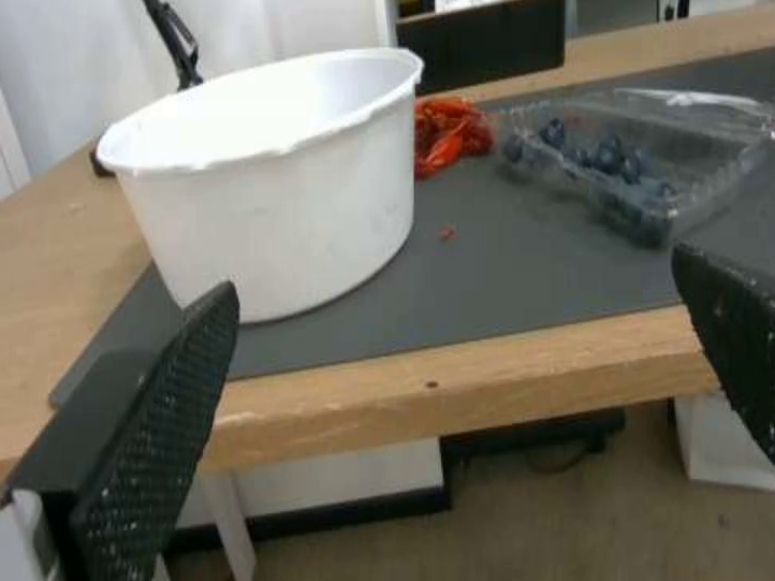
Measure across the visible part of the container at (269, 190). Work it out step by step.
Actual size ≈ 17.8 cm
Endpoints: (144, 236), (412, 139)
Size in the image = √((412 − 144)² + (236 − 139)²) = 285 px
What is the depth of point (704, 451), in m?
1.08
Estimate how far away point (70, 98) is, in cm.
89.9
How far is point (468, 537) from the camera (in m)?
1.11
